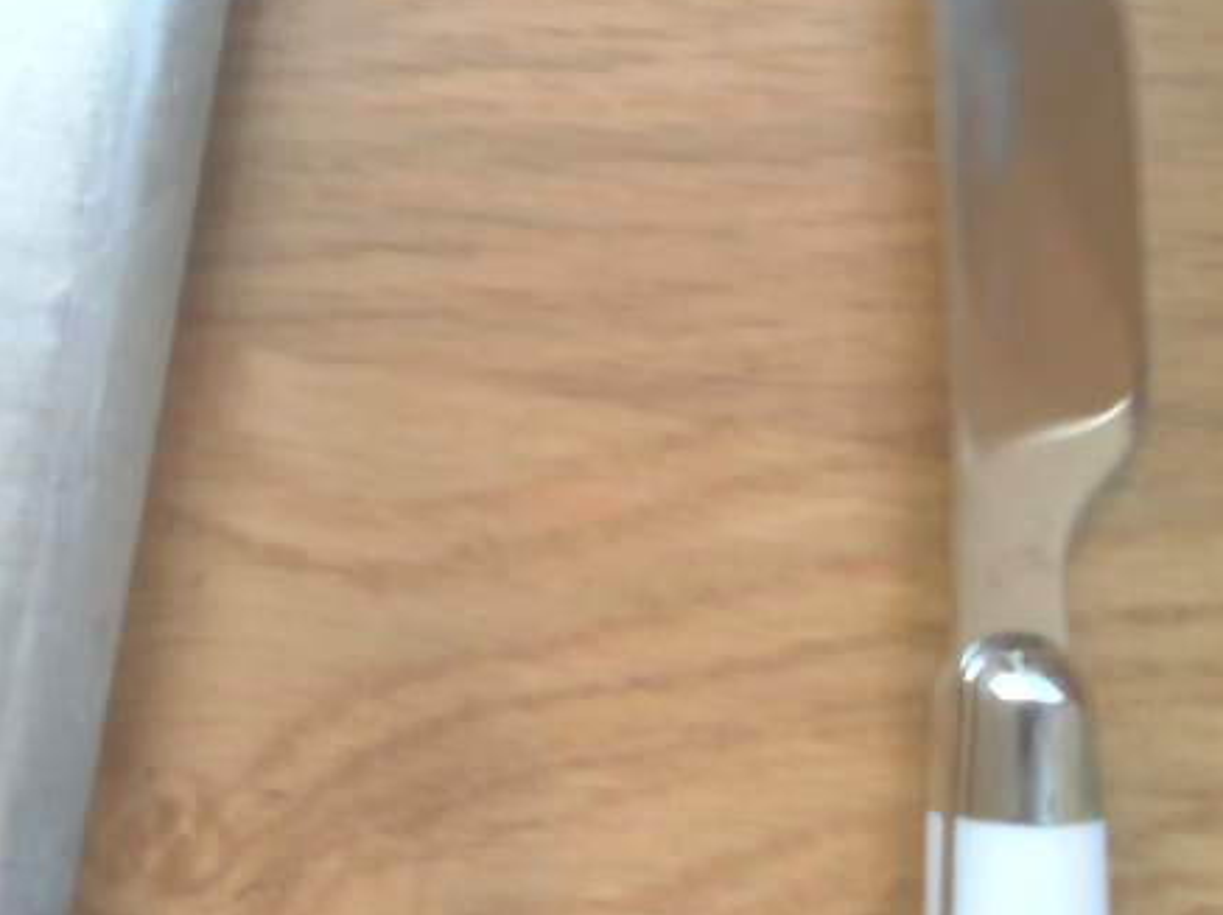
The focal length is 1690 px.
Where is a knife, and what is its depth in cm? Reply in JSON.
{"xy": [1031, 46], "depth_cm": 15.0}
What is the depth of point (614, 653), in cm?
15.2
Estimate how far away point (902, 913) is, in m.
0.15
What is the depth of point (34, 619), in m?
0.14
